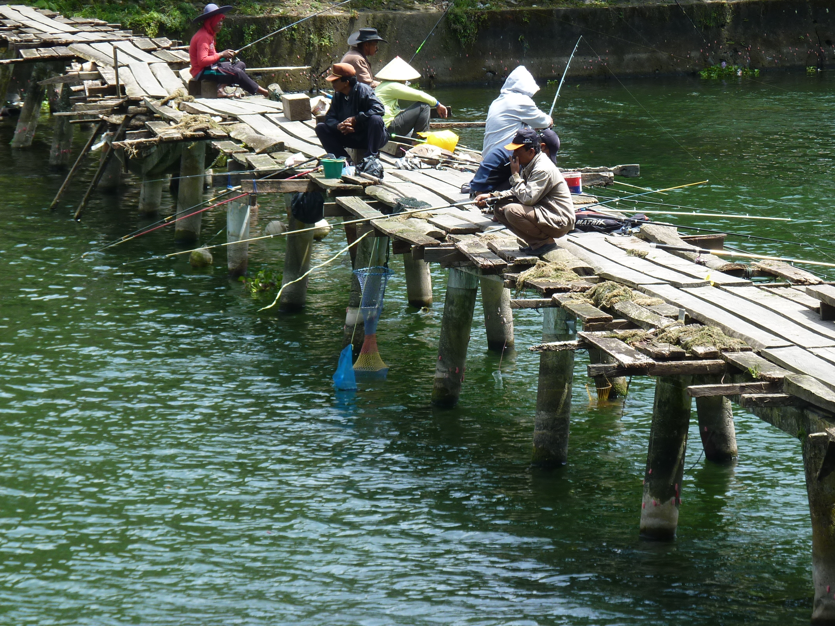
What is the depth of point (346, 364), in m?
40.735
